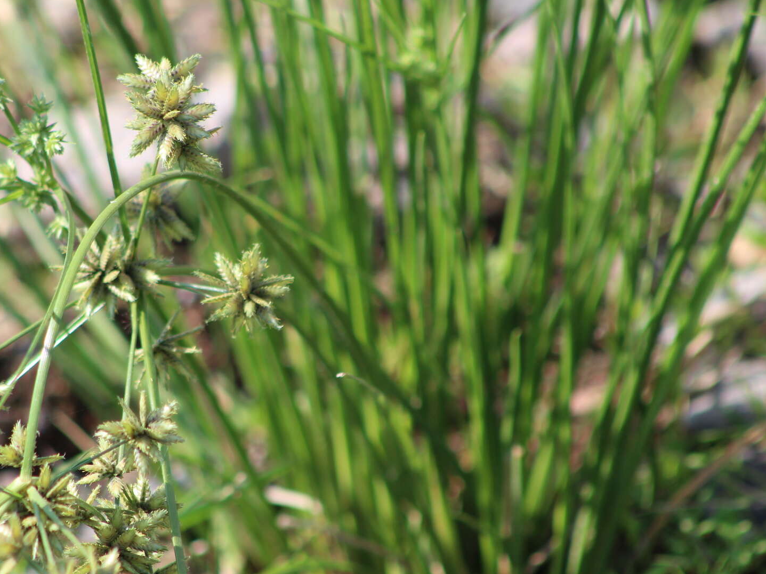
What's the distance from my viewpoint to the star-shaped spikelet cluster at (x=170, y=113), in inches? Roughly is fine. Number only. 5
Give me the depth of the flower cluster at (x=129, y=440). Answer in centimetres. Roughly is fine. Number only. 13
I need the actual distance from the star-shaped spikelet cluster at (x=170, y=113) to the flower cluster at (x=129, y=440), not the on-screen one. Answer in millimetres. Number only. 44
